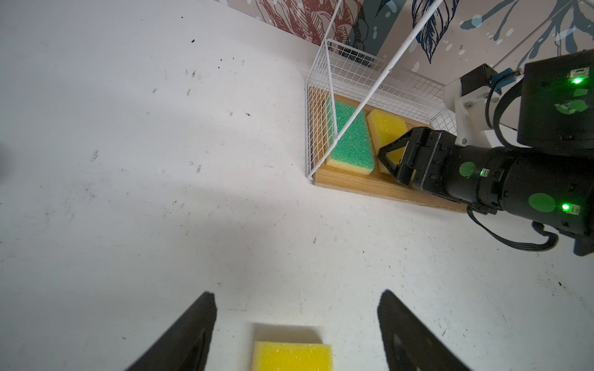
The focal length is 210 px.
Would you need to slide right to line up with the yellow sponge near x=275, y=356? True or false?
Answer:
False
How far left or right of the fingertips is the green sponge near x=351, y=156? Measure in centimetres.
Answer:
That's 8.0 centimetres to the right.
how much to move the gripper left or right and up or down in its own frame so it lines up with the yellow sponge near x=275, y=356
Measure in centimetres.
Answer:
It's 1.6 centimetres to the left and 11.0 centimetres down in the gripper's frame.
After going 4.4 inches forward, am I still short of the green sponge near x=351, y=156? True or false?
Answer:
True
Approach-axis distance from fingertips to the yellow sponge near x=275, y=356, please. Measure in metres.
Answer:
Around 0.032 metres to go.
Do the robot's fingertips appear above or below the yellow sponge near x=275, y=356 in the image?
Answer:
The robot's fingertips appear above the yellow sponge near x=275, y=356 in the image.
